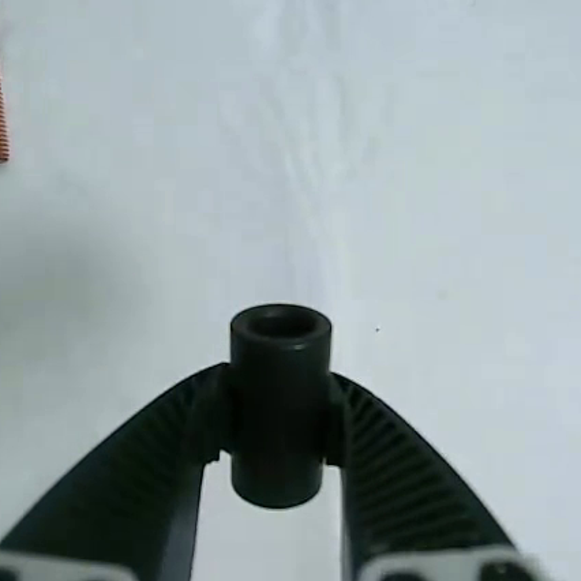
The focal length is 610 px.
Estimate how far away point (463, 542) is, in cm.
8.6
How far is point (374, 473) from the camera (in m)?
0.102
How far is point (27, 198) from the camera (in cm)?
20.3
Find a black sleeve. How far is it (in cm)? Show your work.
Location: (281, 381)
Endpoints: (280, 508), (282, 304)
Span in pixels = sqrt((282 - 280)^2 + (508 - 304)^2) = 204 px
Real span ≈ 4.4 cm
Distance = focal length * real span / span in pixels = 610 * 4.4 / 204 = 13.2 cm
